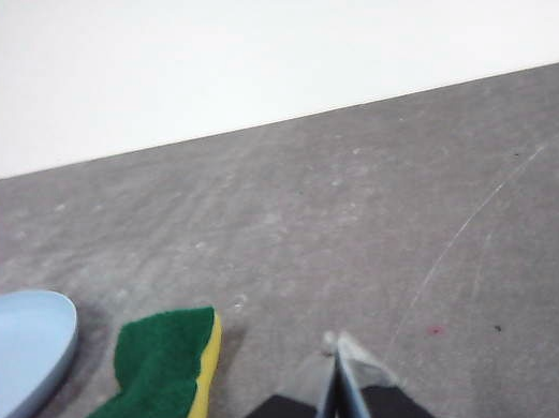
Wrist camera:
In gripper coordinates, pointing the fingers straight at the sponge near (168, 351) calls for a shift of 10.3 centimeters to the left and 8.9 centimeters down.
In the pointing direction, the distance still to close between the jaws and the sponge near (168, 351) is 14.0 centimeters.
